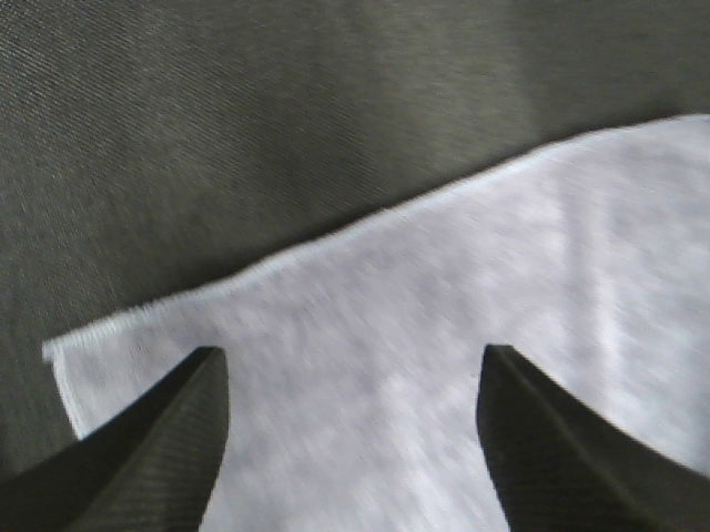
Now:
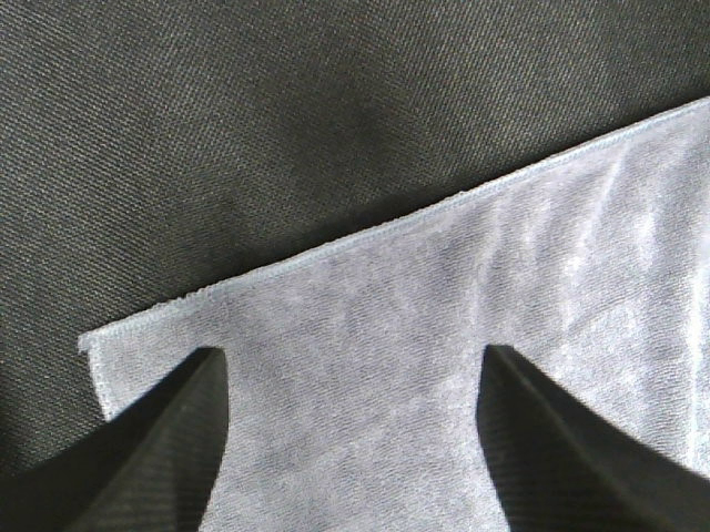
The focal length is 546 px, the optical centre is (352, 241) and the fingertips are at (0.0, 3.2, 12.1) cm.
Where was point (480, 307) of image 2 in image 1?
[417, 314]
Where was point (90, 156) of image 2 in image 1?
[68, 175]
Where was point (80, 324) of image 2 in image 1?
[52, 330]
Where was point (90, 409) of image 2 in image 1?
[54, 412]
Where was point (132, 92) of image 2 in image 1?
[108, 118]
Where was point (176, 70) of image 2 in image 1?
[149, 100]
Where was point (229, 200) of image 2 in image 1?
[196, 216]
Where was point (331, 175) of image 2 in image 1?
[288, 194]
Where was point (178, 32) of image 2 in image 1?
[150, 67]
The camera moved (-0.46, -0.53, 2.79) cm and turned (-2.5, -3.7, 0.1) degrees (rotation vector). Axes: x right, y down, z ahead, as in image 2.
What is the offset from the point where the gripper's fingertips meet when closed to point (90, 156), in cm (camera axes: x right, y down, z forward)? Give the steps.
Match in image 1: (68, 175)
Lens distortion: small
Without the rotation = (68, 175) rotated by (2.5, 3.7, -0.1) degrees = (110, 154)
Shift in x = 110 - 90 = 20 px
Pixels from centre = 110 - 352 = -242 px
Depth = (focal length * move right - pixels from centre * move ahead) / shift = (546 * (-0.46) - (-242) * 2.79) / 20 = (-251.16 - (-675.18)) / 20 = 424.02 / 20 = 21.2 cm
Right of the camera = (x - centre x) * depth / focal length = (90 - 352) * 21.2 / 546 = -10.2 cm
Down from the camera = (y - centre y) * depth / focal length = (156 - 241) * 21.2 / 546 = -3.3 cm
From the fingertips = (right, down, depth) - fingertips = (-10.2, -3.3, 21.2) - (0.0, 3.2, 12.1) = (-10.2, -6.5, 9.1) cm
Between the fingers? no
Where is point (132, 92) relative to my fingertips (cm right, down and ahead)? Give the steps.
Match in image 1: (108, 118)
Lens distortion: small
Without the rotation = (108, 118) rotated by (2.5, 3.7, -0.1) degrees = (147, 97)
Shift in x = 147 - 132 = 15 px
Pixels from centre = 147 - 352 = -205 px
Depth = (focal length * move right - pixels from centre * move ahead) / shift = (546 * (-0.46) - (-205) * 2.79) / 15 = (-251.16 - (-571.95)) / 15 = 320.79 / 15 = 21.4 cm
Right of the camera = (x - centre x) * depth / focal length = (132 - 352) * 21.4 / 546 = -8.6 cm
Down from the camera = (y - centre y) * depth / focal length = (92 - 241) * 21.4 / 546 = -5.8 cm
From the fingertips = (right, down, depth) - fingertips = (-8.6, -5.8, 21.4) - (0.0, 3.2, 12.1) = (-8.6, -9.0, 9.3) cm
Between the fingers? no
